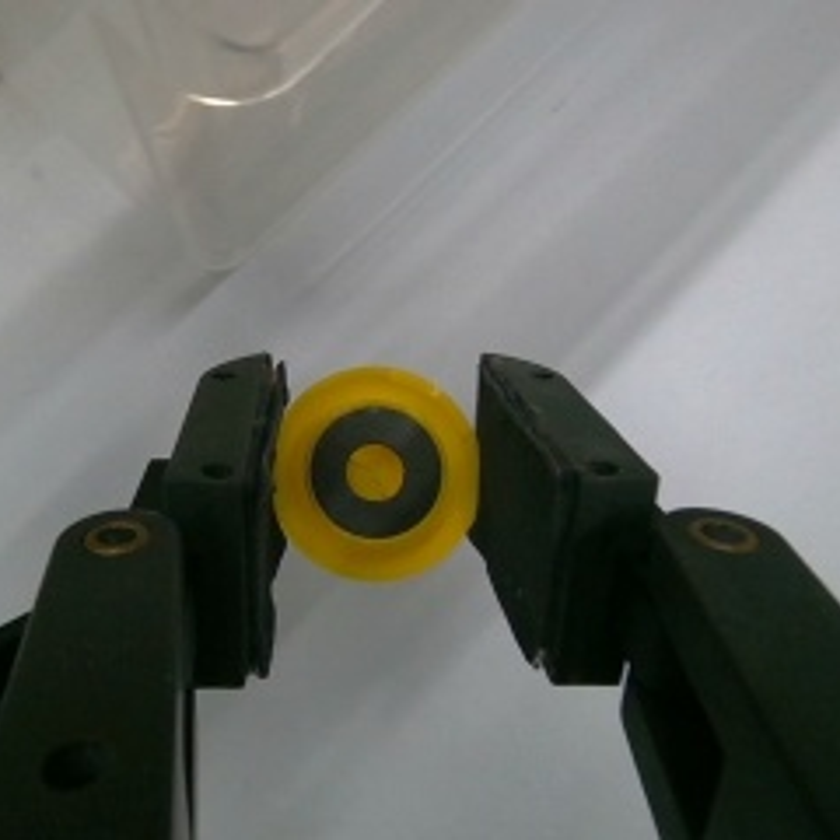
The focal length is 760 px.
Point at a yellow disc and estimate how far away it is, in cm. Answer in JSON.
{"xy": [369, 393], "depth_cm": 9.3}
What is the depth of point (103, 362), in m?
0.148
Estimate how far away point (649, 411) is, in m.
0.147
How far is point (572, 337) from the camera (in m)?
0.149
